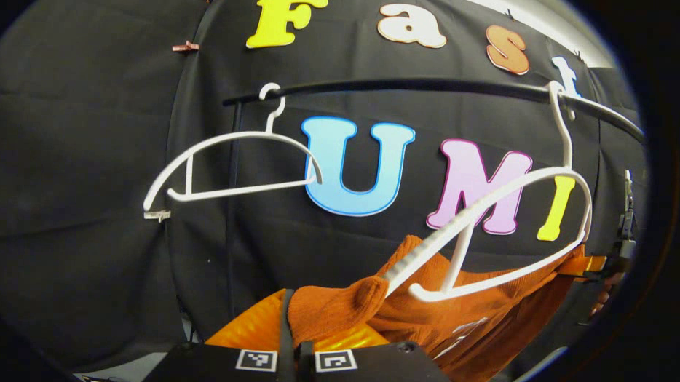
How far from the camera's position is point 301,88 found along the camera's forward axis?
0.310 meters

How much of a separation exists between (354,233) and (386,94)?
1.583 feet

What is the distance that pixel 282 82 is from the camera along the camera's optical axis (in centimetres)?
68.5

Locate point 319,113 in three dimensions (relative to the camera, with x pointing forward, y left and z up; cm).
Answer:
(67.2, 5.5, 26.6)

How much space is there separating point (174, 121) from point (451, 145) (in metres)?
0.973

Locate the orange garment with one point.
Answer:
(458, 324)

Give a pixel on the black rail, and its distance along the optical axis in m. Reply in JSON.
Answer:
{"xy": [414, 86], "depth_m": 0.221}

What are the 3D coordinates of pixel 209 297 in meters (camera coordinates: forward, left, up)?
(0.825, 0.558, -0.558)

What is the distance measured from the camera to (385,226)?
670 millimetres

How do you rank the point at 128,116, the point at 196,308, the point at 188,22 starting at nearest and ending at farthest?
the point at 128,116 < the point at 188,22 < the point at 196,308

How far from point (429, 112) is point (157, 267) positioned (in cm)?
120.9

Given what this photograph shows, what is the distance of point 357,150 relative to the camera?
66.8cm

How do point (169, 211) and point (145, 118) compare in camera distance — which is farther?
point (169, 211)

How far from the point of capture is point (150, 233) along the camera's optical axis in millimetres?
673

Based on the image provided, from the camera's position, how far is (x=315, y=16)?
63.6 cm

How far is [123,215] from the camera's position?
0.544 m

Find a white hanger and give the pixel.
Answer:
[509, 237]

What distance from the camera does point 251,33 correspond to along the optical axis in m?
0.662

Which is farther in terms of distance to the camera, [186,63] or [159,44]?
[186,63]

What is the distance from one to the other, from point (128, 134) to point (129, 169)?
142 mm
